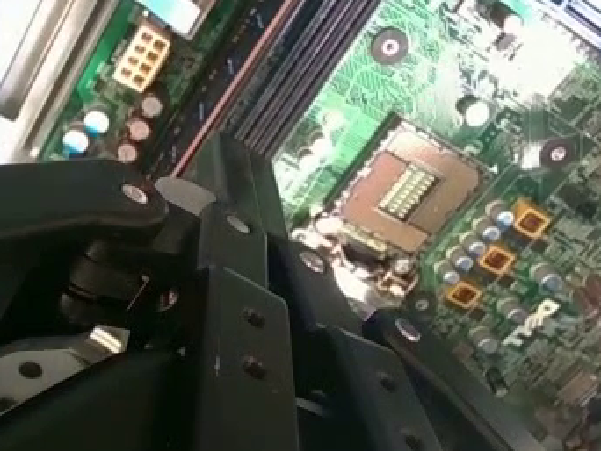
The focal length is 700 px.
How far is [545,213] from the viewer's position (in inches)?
10.36

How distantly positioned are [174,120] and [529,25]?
116 millimetres

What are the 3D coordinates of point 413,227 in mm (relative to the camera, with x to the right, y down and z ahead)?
(40, 0, 260)

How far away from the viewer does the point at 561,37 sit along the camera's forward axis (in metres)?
0.23

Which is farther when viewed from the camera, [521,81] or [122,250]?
[521,81]

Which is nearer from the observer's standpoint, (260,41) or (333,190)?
(260,41)

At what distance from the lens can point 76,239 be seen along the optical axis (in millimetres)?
96

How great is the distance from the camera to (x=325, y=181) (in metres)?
0.25

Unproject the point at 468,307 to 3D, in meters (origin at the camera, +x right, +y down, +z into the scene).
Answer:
(0.065, 0.032, 0.286)

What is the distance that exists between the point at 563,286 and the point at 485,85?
0.314ft

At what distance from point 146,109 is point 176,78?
0.044ft

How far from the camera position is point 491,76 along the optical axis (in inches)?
9.29

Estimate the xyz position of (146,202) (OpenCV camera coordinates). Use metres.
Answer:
(-0.025, -0.004, 0.110)

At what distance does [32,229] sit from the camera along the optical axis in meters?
0.09

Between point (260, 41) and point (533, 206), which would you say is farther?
point (533, 206)

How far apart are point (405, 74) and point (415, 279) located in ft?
0.27

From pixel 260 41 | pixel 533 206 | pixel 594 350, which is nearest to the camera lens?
pixel 260 41

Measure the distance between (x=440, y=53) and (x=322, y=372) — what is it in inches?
6.19

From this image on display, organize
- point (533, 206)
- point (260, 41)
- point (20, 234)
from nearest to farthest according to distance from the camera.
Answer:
1. point (20, 234)
2. point (260, 41)
3. point (533, 206)

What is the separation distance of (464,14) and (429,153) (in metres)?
0.05

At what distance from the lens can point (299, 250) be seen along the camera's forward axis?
129mm

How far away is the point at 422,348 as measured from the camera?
0.12m

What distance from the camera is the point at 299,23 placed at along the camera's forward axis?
0.697 ft
